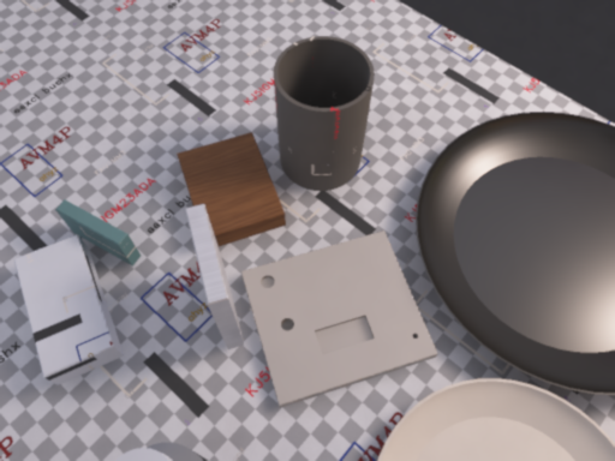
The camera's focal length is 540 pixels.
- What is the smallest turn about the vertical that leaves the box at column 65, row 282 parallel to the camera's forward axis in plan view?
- 26 deg.
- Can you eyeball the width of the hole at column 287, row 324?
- 10 mm.
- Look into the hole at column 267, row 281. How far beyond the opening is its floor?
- 4 mm.
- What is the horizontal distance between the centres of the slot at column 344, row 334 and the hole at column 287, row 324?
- 41 mm.
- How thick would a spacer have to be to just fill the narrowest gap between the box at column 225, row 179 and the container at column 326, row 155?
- 15 mm.
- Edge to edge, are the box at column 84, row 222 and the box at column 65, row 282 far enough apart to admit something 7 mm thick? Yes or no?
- No.
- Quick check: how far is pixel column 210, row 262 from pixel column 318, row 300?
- 106 mm.
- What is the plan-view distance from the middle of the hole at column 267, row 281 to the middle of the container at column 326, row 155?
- 127 mm.
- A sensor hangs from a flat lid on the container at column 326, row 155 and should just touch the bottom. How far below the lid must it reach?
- 97 mm.
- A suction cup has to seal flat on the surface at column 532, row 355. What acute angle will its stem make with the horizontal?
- 66 deg.
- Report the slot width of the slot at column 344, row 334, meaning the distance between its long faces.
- 18 mm.
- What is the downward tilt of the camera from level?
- 62 deg.
